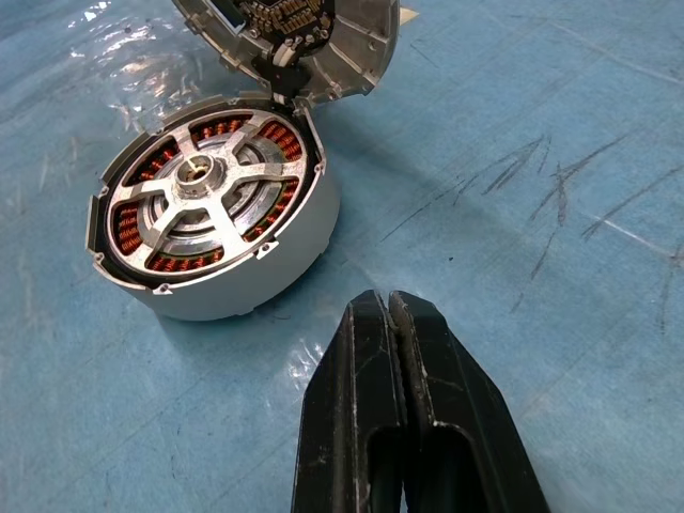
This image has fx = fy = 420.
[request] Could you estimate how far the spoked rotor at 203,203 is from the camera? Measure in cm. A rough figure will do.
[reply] 14 cm
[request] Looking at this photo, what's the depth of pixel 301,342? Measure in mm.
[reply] 145 mm
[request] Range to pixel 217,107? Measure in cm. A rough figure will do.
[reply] 17 cm
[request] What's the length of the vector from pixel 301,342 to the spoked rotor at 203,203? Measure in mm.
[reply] 59 mm
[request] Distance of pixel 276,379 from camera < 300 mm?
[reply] yes
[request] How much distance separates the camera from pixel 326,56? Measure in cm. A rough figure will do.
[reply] 14 cm
